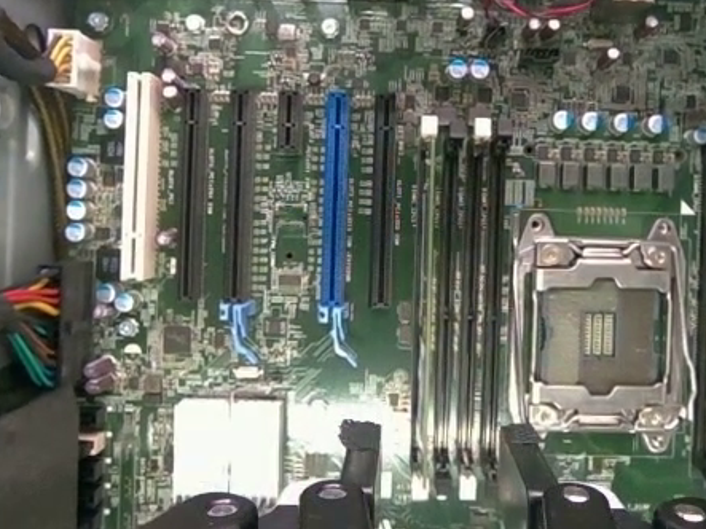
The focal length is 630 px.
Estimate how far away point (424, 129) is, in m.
0.255
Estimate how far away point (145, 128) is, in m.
0.257
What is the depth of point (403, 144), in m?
0.273
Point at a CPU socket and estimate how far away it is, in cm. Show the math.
Pixel: (600, 352)
Edges: (600, 430), (606, 239)
Span in the image = √((606 - 600)² + (430 - 239)²) = 191 px
Physical span ≈ 8.3 cm
Depth = focal length · physical span / span in the image = 630 · 8.3 / 191 = 27.4 cm
